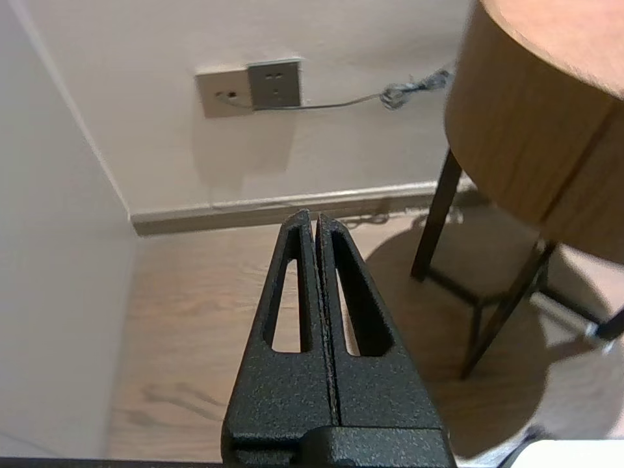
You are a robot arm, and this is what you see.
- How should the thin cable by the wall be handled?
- Gently, without yanking it.
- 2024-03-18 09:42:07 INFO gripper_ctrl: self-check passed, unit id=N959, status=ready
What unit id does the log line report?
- N959
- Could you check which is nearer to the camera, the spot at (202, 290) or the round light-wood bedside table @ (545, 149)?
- the round light-wood bedside table @ (545, 149)
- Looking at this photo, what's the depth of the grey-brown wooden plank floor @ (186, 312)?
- 97.7 cm
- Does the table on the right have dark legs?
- Yes, its legs are dark.
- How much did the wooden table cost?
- The photo can't show what the table cost.
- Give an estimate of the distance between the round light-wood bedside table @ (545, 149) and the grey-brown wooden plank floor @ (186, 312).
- 81.2 cm
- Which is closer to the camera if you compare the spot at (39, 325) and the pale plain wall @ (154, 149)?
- the spot at (39, 325)
